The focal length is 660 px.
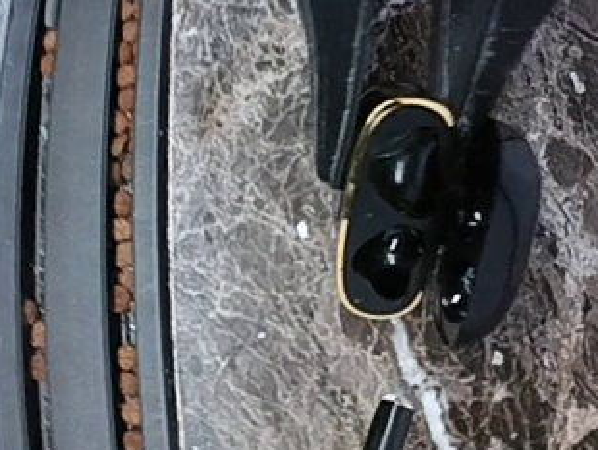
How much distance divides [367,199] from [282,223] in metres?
0.066

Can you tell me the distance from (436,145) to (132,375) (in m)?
0.123

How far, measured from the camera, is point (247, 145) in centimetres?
20.4

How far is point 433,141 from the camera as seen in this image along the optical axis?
133 millimetres

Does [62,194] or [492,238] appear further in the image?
[62,194]

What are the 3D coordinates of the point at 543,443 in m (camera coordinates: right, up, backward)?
(0.074, -0.070, -0.189)

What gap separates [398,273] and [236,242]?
0.224ft

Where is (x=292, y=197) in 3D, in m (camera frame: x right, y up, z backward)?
(-0.002, 0.008, -0.202)

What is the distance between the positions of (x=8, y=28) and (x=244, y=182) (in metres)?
0.101

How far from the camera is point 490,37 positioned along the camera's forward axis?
12.9 cm

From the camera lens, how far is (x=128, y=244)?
20.7cm

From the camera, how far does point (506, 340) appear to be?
19.4 cm

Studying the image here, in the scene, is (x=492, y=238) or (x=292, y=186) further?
(x=292, y=186)

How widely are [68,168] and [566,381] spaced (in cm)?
17.1

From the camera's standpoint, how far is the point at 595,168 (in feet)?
0.663

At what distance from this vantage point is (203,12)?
21.1 cm

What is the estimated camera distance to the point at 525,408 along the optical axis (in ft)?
0.627

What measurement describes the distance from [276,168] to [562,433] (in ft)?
0.401

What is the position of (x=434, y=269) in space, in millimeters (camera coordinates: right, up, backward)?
(31, -10, -148)

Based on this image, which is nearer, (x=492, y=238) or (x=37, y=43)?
(x=492, y=238)

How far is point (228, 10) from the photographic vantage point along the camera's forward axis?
0.692 ft
